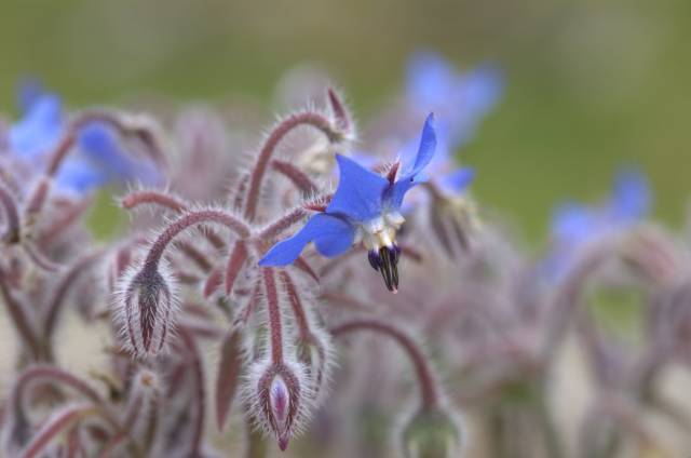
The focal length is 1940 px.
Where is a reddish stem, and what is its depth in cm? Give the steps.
Pixel: (272, 147)
Opposite edges: (245, 216), (314, 112)
Size in the image = √((314 - 245)² + (216 - 112)²) = 125 px
True size ≈ 1.6 cm
Depth = focal length · true size / size in the image = 1940 · 1.6 / 125 = 24.8 cm
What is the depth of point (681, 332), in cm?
31.7
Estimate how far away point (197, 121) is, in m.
0.339
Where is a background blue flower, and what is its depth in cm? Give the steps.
Pixel: (89, 146)
Opposite edges: (22, 118), (154, 182)
Size in the image = √((154 - 22)² + (182 - 118)²) = 147 px
True size ≈ 2.3 cm
Depth = focal length · true size / size in the image = 1940 · 2.3 / 147 = 30.4 cm
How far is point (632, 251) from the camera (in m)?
0.319
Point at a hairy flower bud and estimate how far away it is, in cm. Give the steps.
Pixel: (146, 309)
Opposite edges: (144, 354), (149, 268)
Size in the image = √((149 - 144)² + (354 - 268)²) = 86 px
True size ≈ 1.0 cm
Depth = focal length · true size / size in the image = 1940 · 1.0 / 86 = 22.6 cm
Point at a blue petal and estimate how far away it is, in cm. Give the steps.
Pixel: (316, 232)
Opposite edges: (259, 260), (352, 226)
Size in the image = √((352 - 259)² + (260 - 226)²) = 99 px
True size ≈ 1.2 cm
Depth = focal length · true size / size in the image = 1940 · 1.2 / 99 = 23.5 cm
